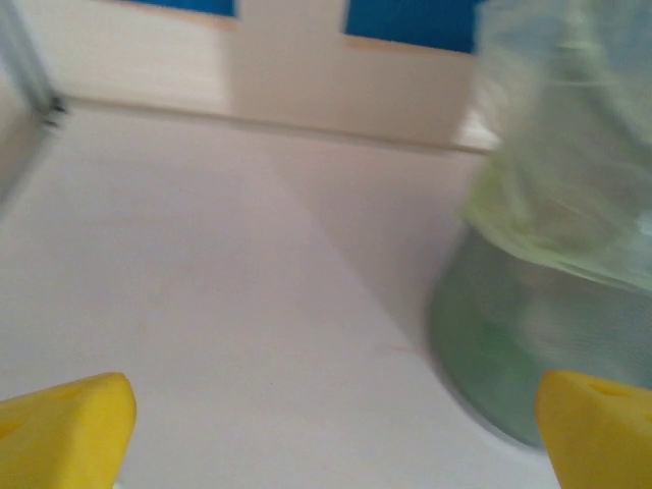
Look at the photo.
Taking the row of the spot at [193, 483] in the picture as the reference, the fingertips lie above it.
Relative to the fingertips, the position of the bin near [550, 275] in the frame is higher.
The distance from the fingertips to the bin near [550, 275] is 7 in.
